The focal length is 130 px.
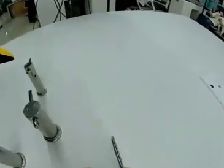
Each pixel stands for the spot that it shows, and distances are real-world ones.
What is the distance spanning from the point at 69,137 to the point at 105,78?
4.61 inches

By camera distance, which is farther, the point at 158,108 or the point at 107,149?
the point at 158,108

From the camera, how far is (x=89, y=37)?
0.329 m

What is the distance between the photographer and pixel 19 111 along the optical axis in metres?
0.171

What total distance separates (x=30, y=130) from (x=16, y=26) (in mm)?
3837

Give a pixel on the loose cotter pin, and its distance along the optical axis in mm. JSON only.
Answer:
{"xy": [117, 153], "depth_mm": 139}

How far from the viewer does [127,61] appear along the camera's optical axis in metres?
0.262

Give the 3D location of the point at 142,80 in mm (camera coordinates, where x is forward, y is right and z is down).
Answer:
(227, 53, -7)

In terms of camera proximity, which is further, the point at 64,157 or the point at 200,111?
the point at 200,111

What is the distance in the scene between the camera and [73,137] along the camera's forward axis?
15.0 centimetres

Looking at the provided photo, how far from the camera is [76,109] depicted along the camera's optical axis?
18.0 centimetres

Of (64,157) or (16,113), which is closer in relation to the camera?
(64,157)

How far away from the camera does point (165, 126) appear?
16.9 centimetres

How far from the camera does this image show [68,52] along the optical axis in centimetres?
27.9

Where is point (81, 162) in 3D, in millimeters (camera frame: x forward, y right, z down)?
(129, -35, 92)

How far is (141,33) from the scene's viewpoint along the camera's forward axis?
0.364 meters

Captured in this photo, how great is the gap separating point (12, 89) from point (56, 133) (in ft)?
0.489

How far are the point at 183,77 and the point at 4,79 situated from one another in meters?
0.390
